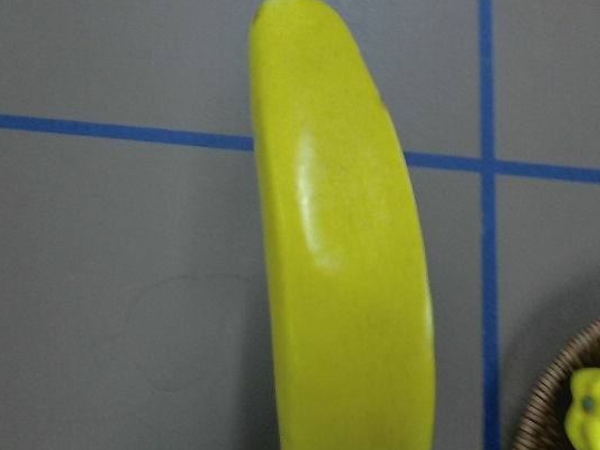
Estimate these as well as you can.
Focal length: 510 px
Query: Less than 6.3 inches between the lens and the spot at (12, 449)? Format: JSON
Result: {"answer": false}
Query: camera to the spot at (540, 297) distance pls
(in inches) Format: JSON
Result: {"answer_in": 13.1}
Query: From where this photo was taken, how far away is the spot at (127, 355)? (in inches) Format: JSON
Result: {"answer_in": 12.7}
